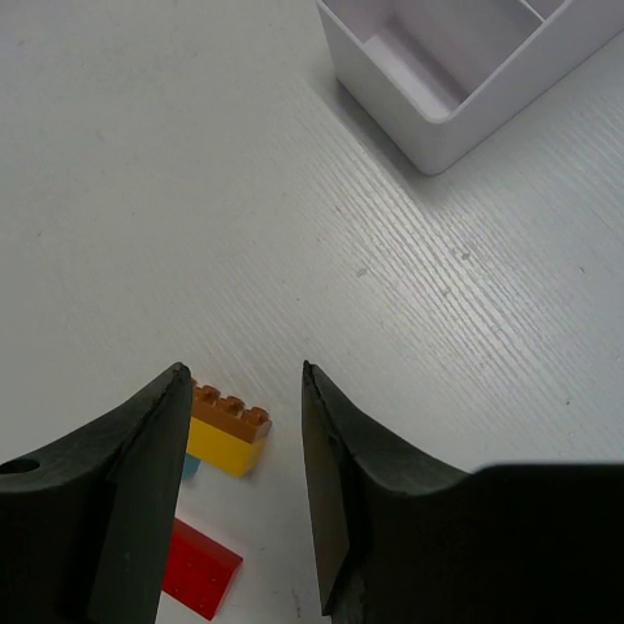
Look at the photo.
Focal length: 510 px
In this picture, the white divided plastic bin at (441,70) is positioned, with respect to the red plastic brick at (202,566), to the right.
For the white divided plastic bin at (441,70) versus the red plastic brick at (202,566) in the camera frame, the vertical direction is up.
